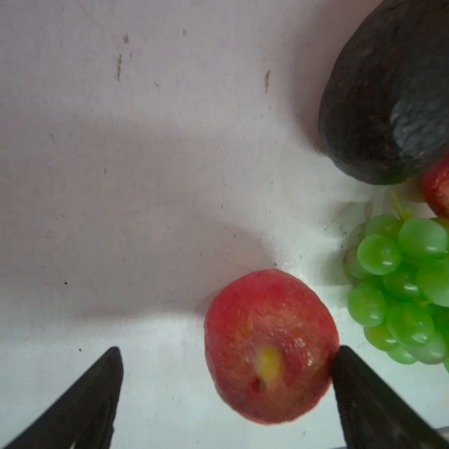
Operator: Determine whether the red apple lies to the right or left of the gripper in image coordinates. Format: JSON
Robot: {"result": "right"}
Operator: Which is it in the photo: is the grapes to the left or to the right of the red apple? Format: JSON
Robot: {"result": "right"}
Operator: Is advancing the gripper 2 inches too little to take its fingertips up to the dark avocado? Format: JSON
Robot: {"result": false}
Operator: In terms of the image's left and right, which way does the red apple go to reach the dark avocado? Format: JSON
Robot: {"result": "right"}
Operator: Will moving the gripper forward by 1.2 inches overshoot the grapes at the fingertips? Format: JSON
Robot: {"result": true}
